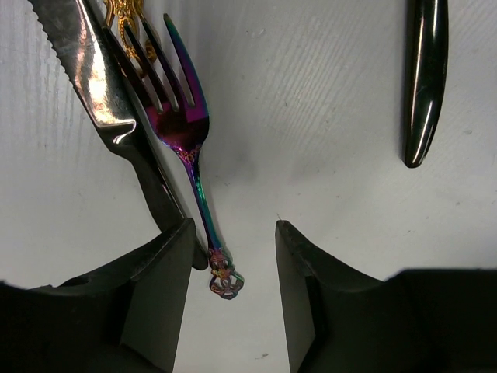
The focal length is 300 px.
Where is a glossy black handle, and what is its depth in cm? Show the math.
Pixel: (427, 54)
Edge pixels: (406, 83), (444, 84)
Size in the image = sqrt((444 - 406)^2 + (84 - 83)^2) = 38 px
True size: about 1.7 cm
Depth = focal length * true size / size in the image = 300 * 1.7 / 38 = 13.4 cm
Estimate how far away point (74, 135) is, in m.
0.135
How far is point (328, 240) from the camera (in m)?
0.210
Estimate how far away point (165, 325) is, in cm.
9.9
